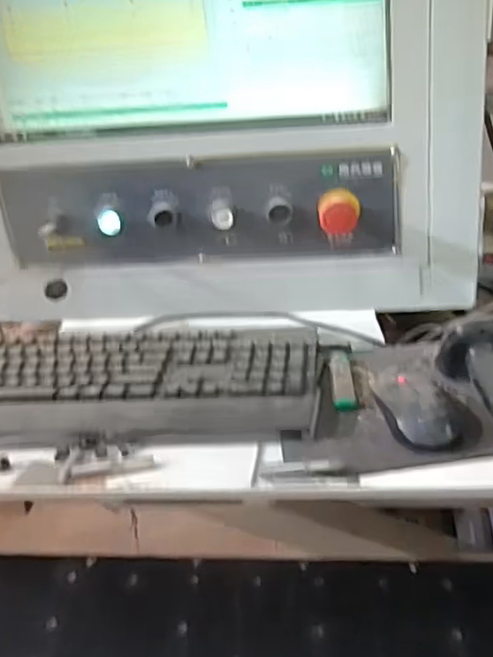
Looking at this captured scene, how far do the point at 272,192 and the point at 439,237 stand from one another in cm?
19.2

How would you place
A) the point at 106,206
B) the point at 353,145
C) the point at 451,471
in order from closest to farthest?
1. the point at 451,471
2. the point at 353,145
3. the point at 106,206

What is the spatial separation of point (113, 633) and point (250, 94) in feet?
1.919

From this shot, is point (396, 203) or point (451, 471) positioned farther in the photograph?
point (396, 203)

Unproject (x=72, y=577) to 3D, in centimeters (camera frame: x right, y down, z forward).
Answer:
(-19.5, 27.7, 78.6)

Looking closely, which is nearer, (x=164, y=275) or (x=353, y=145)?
(x=353, y=145)

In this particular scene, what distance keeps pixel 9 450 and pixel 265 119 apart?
0.416m

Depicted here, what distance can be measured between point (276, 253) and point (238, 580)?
1.217 feet

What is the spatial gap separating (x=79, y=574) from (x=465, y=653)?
429 mm

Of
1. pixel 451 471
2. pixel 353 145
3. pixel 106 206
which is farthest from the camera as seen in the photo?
pixel 106 206

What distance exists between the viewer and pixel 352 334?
725 mm

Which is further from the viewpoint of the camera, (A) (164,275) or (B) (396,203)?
(A) (164,275)

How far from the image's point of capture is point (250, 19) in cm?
60.1

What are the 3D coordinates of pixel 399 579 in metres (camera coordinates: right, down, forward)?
(0.173, 0.275, 0.734)

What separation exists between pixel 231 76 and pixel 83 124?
173 mm

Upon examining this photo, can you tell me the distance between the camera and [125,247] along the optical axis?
2.440 ft

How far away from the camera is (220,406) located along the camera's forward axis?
0.632 m

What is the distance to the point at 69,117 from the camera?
0.682 m

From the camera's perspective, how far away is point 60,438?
643 millimetres

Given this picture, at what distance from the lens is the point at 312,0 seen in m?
0.582

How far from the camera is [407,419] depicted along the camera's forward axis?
1.891 feet

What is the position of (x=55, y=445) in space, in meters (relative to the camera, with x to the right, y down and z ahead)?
(-0.180, 0.107, 0.641)

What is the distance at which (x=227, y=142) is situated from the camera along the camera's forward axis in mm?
670
